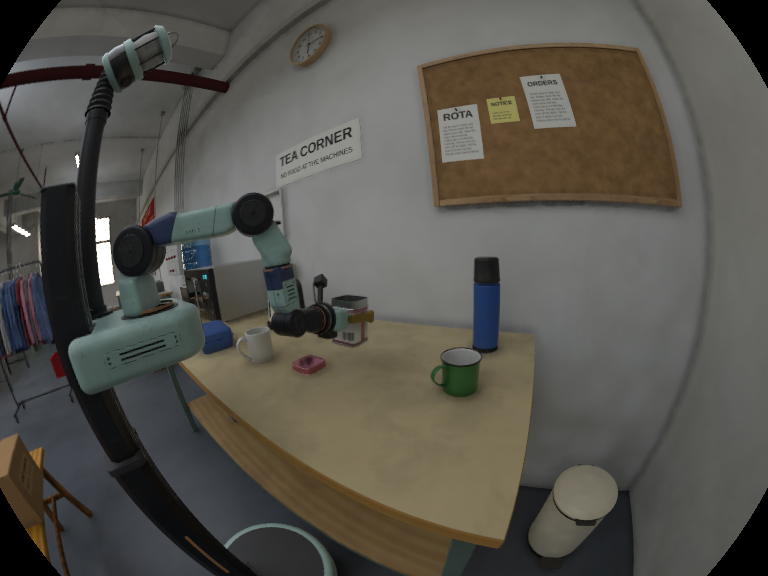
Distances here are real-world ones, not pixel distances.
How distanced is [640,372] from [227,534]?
1.804m

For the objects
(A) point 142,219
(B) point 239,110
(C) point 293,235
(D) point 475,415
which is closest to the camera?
(D) point 475,415

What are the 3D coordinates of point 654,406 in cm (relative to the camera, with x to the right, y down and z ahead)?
(103.5, 45.3, 53.0)

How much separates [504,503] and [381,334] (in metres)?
0.707

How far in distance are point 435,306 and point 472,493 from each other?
0.738 meters

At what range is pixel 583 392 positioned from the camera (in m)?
0.704

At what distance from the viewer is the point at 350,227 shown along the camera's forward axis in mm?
1096

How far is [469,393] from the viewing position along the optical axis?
489 mm

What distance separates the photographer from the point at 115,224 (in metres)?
4.940

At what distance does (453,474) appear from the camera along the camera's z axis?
0.981 ft

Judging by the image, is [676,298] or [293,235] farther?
[293,235]

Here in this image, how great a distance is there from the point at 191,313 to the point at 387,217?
2.617ft

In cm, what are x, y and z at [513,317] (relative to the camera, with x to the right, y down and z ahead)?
(44.4, 10.1, 81.5)

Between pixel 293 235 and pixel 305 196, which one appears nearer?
pixel 305 196

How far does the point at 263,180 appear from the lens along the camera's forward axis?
1368 millimetres

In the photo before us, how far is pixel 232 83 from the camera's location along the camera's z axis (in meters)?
1.460

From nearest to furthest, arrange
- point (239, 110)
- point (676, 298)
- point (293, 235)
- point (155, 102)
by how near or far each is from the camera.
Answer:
point (676, 298) → point (293, 235) → point (239, 110) → point (155, 102)

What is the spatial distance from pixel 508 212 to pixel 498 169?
0.145 m

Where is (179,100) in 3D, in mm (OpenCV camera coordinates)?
(-3002, -2753, 2263)

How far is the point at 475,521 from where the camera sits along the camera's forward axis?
0.697 feet

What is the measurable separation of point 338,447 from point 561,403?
0.850m

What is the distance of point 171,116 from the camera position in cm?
255.1

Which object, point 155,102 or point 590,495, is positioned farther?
point 155,102
